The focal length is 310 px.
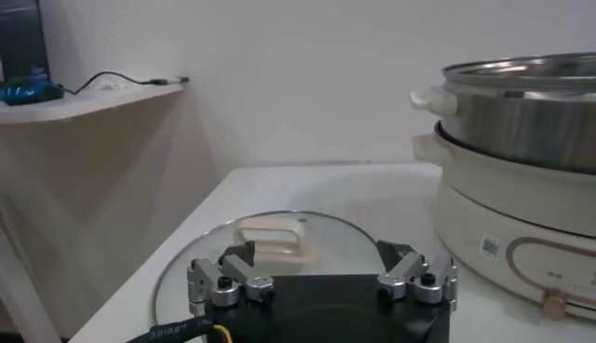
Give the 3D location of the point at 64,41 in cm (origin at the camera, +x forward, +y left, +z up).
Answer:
(71.9, 55.1, 31.8)

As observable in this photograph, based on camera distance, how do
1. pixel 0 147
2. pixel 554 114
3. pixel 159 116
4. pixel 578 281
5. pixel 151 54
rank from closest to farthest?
pixel 554 114 < pixel 578 281 < pixel 151 54 < pixel 159 116 < pixel 0 147

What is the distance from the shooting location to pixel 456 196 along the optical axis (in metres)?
0.349

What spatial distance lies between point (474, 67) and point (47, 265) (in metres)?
1.327

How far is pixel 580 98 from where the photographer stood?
22.7cm

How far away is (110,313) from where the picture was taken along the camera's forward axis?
13.58 inches

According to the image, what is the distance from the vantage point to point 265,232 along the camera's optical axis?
0.373 m

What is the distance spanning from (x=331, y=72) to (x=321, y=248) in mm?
395

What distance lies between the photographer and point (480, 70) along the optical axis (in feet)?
1.402

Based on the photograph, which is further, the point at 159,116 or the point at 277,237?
the point at 159,116

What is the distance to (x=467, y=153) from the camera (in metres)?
0.310

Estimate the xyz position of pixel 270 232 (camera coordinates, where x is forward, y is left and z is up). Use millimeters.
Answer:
(376, 34, -68)

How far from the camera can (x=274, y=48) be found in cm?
65.1

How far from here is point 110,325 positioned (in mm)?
328

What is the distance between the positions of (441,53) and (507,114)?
396 mm

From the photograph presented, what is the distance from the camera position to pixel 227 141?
0.753 m

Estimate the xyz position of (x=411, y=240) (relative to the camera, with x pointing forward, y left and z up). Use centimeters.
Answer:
(42.5, -15.7, -8.8)

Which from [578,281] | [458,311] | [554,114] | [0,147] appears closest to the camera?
[554,114]

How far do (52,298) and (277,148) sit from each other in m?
1.040

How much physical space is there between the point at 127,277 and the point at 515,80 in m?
1.117

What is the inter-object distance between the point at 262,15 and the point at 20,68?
1.836 ft

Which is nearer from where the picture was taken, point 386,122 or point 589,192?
point 589,192

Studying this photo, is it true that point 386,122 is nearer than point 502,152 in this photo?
No
